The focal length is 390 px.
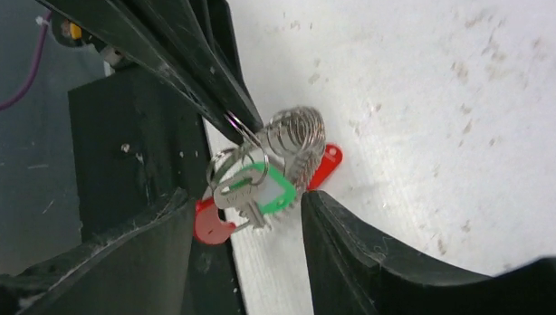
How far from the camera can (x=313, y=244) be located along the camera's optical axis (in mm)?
128

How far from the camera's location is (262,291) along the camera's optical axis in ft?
1.029

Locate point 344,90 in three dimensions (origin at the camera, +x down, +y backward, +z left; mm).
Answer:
(-59, -351, -58)

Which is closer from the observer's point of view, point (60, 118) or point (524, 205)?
point (524, 205)

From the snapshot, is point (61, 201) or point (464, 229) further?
point (61, 201)

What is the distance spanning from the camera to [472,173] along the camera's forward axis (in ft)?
1.028

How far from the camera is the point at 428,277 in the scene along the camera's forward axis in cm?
6.6

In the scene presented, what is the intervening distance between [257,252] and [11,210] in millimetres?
255

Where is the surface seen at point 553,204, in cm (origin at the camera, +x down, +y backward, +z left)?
(3.4, -29.8, -20.1)

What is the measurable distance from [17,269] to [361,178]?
12.84 inches

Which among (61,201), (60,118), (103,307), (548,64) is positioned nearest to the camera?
(103,307)

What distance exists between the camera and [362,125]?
0.339 m

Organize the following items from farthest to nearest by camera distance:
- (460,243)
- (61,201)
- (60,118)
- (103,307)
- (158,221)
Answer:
(60,118)
(61,201)
(460,243)
(158,221)
(103,307)

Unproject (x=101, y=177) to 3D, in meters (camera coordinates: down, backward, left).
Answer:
(0.019, -0.366, 0.168)

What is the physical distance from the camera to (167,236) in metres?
0.110

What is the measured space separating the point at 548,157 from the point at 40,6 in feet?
1.768

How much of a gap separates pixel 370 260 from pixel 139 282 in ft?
0.159

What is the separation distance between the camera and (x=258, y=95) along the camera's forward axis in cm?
36.4

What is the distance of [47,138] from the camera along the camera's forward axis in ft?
1.285

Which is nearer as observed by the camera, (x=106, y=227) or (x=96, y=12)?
(x=96, y=12)

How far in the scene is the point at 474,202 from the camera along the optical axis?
0.307m

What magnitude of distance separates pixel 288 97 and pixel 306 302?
175 mm

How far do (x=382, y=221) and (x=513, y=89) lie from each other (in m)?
0.152
